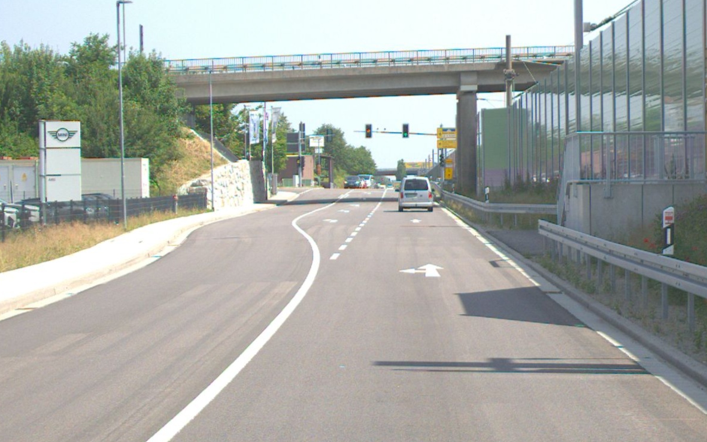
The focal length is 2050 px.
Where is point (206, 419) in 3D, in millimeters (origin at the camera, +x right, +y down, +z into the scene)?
(-1035, 1384, 14445)

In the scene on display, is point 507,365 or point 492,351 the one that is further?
point 492,351

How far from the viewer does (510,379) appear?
17.5 meters

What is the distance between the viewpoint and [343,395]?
52.9 ft

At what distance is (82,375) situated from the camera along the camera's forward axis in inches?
718

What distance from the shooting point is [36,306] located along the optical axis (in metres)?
29.6

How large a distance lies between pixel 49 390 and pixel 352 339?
5415 mm

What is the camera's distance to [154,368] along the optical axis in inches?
736

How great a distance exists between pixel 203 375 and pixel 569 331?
6.43 m

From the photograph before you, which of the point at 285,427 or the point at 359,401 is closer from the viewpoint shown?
the point at 285,427

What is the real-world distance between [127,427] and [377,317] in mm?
11286

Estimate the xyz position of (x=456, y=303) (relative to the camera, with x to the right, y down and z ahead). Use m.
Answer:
(1.40, 1.12, 27.94)

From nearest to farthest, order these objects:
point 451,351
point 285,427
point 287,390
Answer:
1. point 285,427
2. point 287,390
3. point 451,351

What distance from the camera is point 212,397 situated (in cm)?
1612

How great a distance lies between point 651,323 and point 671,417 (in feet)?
29.5

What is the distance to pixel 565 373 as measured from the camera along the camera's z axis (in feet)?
59.4

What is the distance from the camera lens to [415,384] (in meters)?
17.1

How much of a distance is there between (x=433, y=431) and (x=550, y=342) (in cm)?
780

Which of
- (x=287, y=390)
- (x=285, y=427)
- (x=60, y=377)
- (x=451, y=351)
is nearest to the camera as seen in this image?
(x=285, y=427)

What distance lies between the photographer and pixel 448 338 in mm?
22050

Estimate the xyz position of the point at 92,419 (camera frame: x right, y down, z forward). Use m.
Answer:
(-1.86, 1.40, 14.69)

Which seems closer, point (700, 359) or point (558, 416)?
point (558, 416)

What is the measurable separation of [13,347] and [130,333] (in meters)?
1.94
